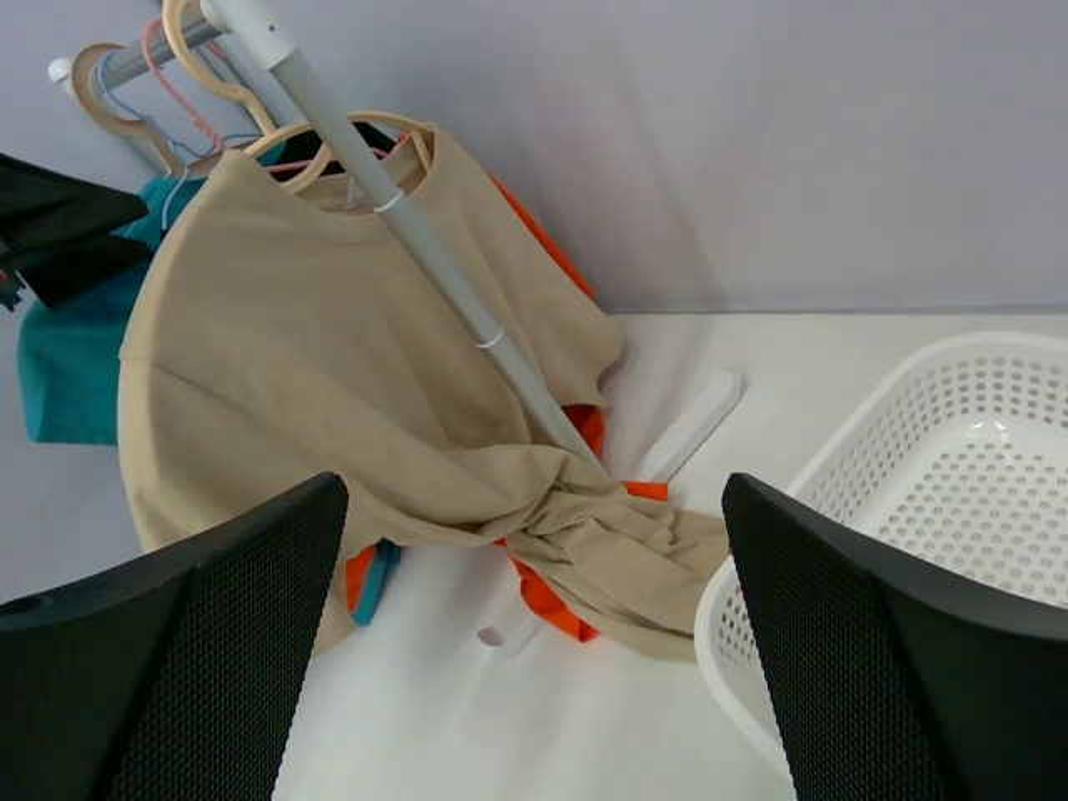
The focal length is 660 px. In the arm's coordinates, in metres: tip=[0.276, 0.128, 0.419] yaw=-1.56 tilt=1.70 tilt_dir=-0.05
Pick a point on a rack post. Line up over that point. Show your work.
Rack post: pixel (529, 387)
Spot straight below the gripper: below the picture
Gap right in the picture ≈ -0.110 m
Gap up in the picture ≈ 0.293 m
Picture right, in the arm's axes = (cos(yaw), sin(yaw)) = (cos(-1.56), sin(-1.56)) = (0.011, -1.000)
Picture up, in the arm's axes = (-sin(yaw), cos(yaw)) = (1.000, 0.011)
Move = gap right × picture right + gap up × picture up = -0.110 × (0.011, -1.000) + 0.293 × (1.000, 0.011) = (0.292, 0.113) m
Goal = tip + move = (0.276, 0.128) + (0.292, 0.113) = (0.568, 0.241) m
Distance to move = √(0.292² + 0.113²) = 0.313 m
Already lined up (within 0.02 m)? 0.313 ≥ 0.02, so no
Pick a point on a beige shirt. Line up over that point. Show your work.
Beige shirt: pixel (302, 349)
Spot straight below the gripper: below the picture
Gap right in the picture ≈ -0.178 m
Gap up in the picture ≈ 0.203 m
Picture right, in the arm's axes = (cos(yaw), sin(yaw)) = (cos(-1.56), sin(-1.56)) = (0.011, -1.000)
Picture up, in the arm's axes = (-sin(yaw), cos(yaw)) = (1.000, 0.011)
Move = gap right × picture right + gap up × picture up = -0.178 × (0.011, -1.000) + 0.203 × (1.000, 0.011) = (0.201, 0.180) m
Goal = tip + move = (0.276, 0.128) + (0.201, 0.180) = (0.477, 0.308) m
Distance to move = √(0.201² + 0.180²) = 0.270 m
Already lined up (within 0.02 m)? 0.270 ≥ 0.02, so no
